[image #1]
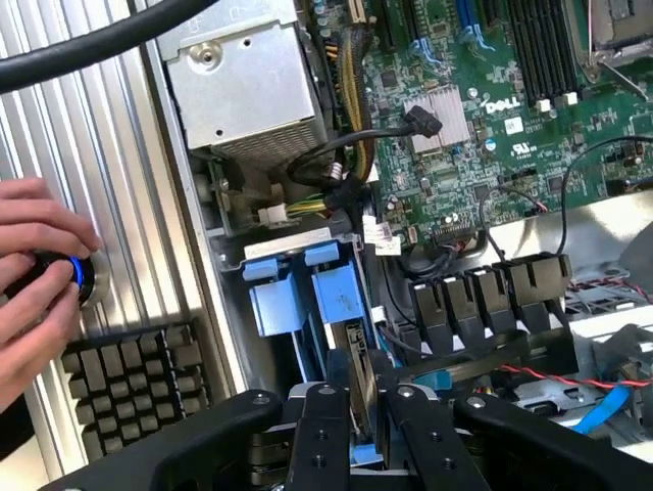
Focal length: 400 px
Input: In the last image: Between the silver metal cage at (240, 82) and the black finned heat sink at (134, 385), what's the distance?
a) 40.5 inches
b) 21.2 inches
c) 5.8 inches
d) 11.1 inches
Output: d
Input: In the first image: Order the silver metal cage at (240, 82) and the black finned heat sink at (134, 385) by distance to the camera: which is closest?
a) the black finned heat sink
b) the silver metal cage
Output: b
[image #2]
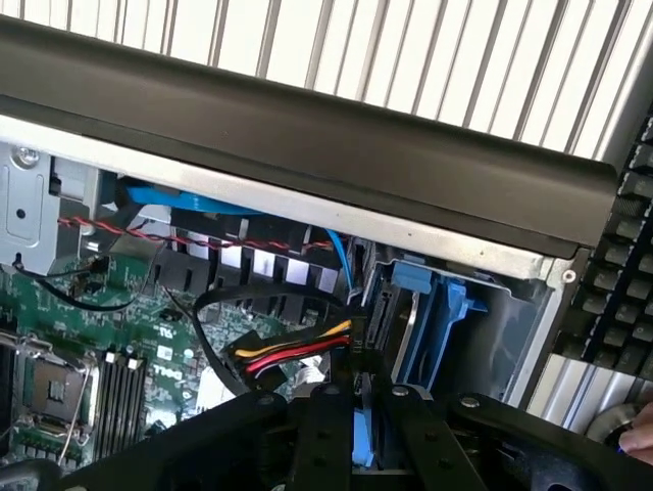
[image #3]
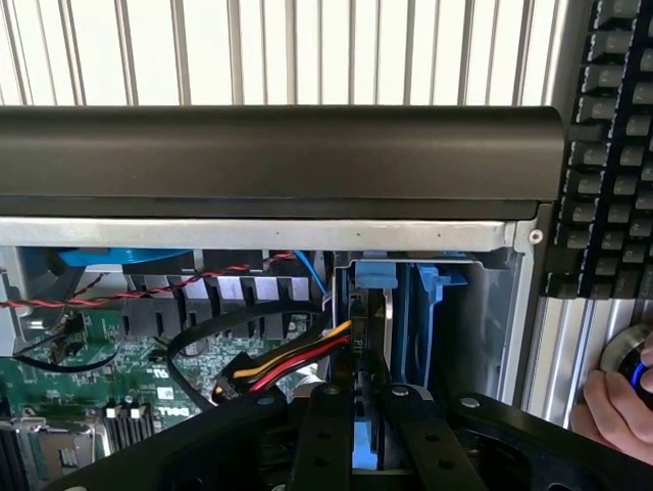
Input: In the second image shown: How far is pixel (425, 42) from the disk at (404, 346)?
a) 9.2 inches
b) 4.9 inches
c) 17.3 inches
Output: a
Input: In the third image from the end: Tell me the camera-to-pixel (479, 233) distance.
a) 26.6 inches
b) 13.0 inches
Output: b
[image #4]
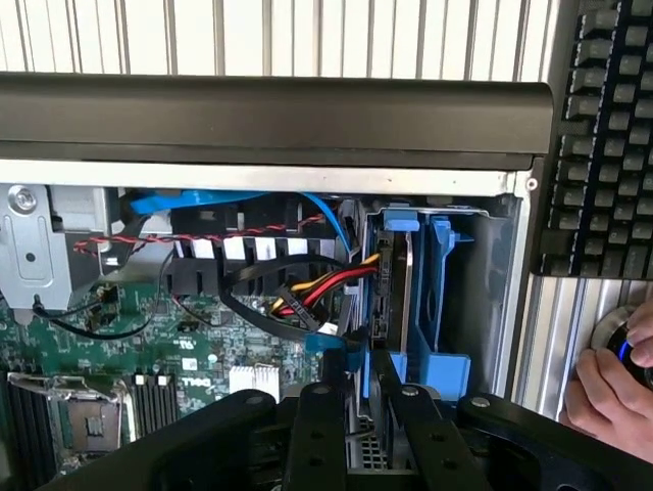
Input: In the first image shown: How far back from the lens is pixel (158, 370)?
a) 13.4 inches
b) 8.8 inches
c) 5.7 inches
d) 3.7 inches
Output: a
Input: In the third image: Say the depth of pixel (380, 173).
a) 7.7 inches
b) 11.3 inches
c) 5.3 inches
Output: c
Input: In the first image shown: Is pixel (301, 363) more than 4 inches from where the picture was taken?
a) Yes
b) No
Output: a
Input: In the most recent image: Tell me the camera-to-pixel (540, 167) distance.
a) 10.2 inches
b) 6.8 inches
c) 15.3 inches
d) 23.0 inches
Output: b
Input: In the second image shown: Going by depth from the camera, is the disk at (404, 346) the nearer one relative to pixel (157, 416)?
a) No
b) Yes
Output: b
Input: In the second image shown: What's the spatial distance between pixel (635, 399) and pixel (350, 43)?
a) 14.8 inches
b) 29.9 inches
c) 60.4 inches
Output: a
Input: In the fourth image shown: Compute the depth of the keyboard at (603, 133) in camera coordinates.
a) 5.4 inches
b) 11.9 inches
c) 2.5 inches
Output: b
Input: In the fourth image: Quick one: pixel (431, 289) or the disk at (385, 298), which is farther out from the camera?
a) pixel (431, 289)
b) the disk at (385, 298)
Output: a
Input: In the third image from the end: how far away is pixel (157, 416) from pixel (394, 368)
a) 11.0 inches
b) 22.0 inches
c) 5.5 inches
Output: a
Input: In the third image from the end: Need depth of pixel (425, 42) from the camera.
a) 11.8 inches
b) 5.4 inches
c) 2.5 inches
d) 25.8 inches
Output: a
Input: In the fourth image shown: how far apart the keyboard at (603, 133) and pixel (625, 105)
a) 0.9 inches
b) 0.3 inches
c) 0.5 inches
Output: a
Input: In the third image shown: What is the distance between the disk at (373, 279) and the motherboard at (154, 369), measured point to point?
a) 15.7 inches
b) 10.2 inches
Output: b
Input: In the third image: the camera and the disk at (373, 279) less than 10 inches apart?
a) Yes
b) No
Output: a
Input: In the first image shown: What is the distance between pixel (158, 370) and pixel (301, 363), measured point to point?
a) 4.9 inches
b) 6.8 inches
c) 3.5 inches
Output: b
